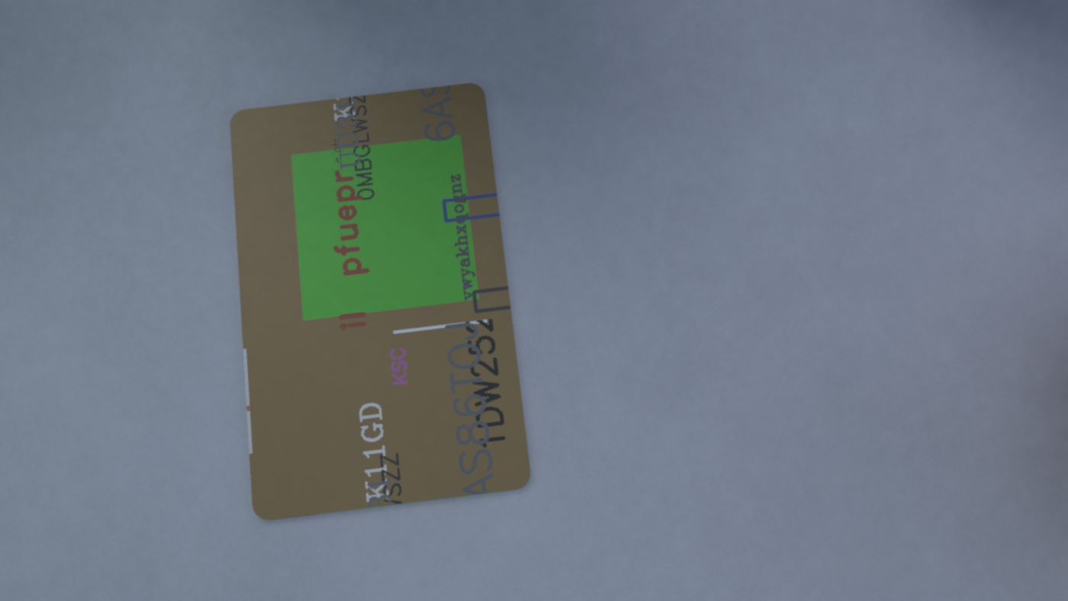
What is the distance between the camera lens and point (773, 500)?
0.224 m

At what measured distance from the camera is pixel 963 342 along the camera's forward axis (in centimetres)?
23.1

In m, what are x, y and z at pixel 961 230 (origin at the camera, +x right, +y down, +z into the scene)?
(0.087, -0.014, 0.237)

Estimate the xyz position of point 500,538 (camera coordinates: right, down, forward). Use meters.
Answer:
(-0.006, 0.046, 0.222)

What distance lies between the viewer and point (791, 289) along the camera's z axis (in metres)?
0.234

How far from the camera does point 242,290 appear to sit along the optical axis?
0.235 meters

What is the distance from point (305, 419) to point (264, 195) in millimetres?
48

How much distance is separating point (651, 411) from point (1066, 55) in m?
0.118

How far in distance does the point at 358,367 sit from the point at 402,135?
5.0 cm

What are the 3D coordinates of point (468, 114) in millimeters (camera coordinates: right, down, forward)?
(-14, -39, 244)

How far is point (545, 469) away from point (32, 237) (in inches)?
4.56

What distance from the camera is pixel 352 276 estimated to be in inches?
9.26

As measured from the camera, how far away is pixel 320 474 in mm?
225

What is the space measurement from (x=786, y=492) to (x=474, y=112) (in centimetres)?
10.0

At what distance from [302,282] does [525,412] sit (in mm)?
52

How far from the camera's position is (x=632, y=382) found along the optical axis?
230 mm

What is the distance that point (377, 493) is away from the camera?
0.735ft

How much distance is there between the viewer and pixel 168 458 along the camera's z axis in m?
0.227
